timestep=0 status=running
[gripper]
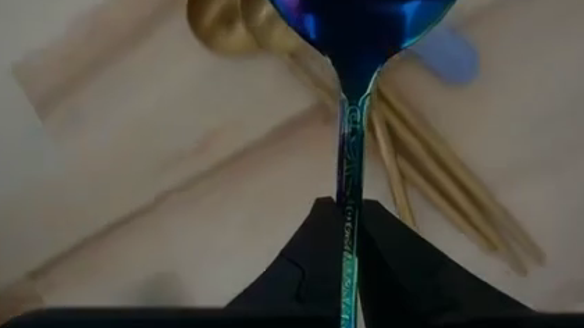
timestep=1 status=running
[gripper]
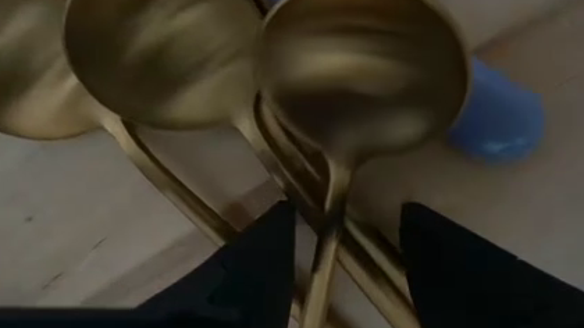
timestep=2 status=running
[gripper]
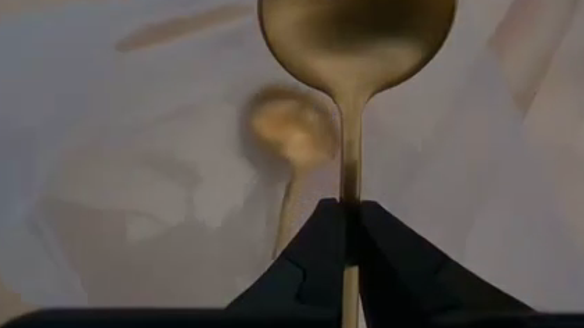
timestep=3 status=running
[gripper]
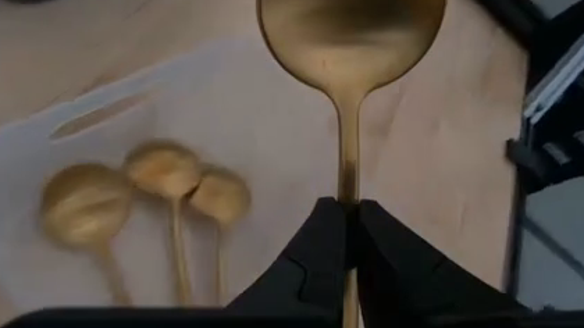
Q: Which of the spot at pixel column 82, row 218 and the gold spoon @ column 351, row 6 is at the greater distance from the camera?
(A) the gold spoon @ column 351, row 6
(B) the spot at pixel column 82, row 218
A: (B) the spot at pixel column 82, row 218
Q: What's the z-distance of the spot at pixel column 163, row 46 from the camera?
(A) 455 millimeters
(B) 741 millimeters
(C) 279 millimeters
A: (C) 279 millimeters
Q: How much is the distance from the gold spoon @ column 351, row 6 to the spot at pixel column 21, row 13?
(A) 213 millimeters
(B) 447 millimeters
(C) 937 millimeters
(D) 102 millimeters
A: (A) 213 millimeters
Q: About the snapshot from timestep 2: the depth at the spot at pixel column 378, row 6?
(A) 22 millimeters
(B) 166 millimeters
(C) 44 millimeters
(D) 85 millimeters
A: (D) 85 millimeters
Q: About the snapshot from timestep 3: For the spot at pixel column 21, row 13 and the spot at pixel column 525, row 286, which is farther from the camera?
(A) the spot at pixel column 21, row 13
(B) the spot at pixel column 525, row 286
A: (B) the spot at pixel column 525, row 286
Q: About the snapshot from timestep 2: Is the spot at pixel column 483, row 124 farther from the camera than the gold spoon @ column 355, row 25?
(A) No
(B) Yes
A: (B) Yes
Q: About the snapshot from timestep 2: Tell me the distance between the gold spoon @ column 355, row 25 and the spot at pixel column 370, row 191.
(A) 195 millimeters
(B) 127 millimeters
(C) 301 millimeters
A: (B) 127 millimeters
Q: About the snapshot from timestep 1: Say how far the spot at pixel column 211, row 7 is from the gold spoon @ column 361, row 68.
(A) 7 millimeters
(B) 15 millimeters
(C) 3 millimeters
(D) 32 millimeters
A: (D) 32 millimeters
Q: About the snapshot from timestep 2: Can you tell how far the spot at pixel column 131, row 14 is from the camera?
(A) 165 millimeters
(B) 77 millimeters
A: (A) 165 millimeters
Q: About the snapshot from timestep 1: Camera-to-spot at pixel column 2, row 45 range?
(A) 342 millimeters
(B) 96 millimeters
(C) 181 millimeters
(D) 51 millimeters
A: (B) 96 millimeters
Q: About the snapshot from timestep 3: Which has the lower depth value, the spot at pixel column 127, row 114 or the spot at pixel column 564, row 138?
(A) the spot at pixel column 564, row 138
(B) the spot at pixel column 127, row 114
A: (B) the spot at pixel column 127, row 114
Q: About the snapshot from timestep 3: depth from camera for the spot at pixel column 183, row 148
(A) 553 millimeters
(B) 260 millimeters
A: (B) 260 millimeters
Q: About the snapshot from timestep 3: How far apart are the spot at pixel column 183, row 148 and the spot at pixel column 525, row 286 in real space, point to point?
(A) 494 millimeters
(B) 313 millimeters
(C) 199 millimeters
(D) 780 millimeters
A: (B) 313 millimeters
